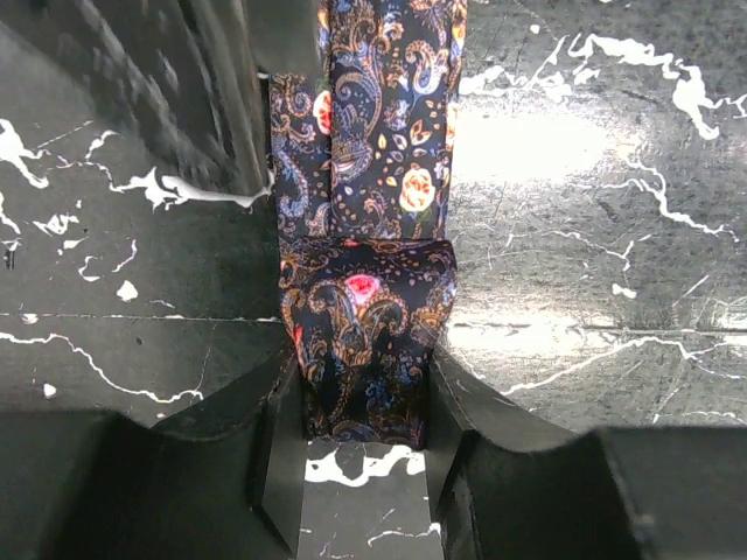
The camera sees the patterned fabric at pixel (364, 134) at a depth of 0.122 m.
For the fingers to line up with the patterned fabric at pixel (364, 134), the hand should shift 0.001 m left.
